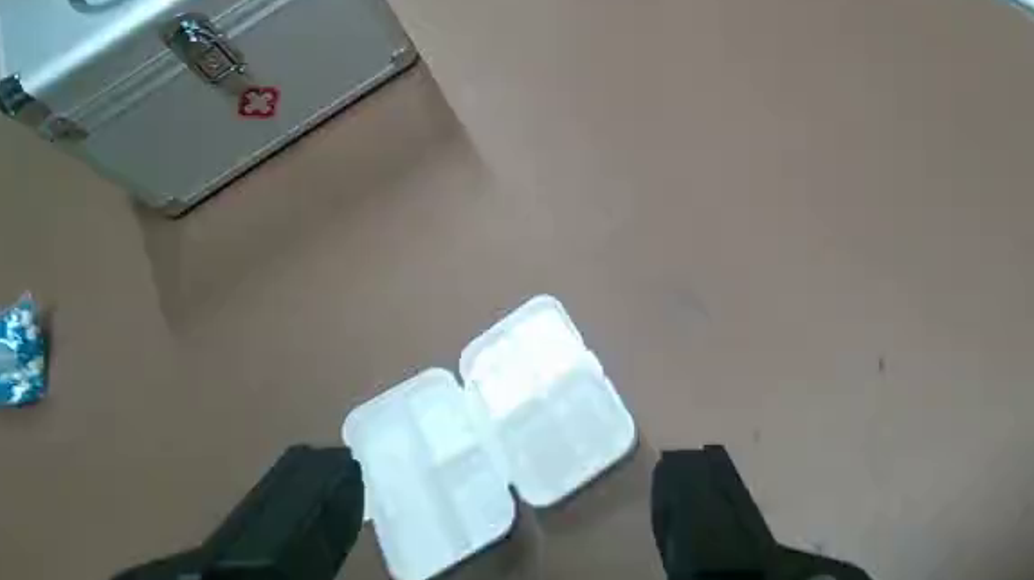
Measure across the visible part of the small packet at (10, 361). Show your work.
Actual span ≈ 7.4 cm
Edge pixels: (10, 307), (10, 406)
Apparent span = 406 - 307 = 99 px
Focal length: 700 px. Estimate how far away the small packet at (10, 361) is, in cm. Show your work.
Depth = focal length * actual span / apparent span = 700 * 7.4 / 99 = 52.3 cm
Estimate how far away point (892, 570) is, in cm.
33.3
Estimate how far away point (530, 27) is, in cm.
56.6
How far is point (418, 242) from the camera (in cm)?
49.8
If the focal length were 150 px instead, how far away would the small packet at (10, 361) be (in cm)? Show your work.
Depth = focal length * actual span / apparent span = 150 * 7.4 / 99 = 11.2 cm
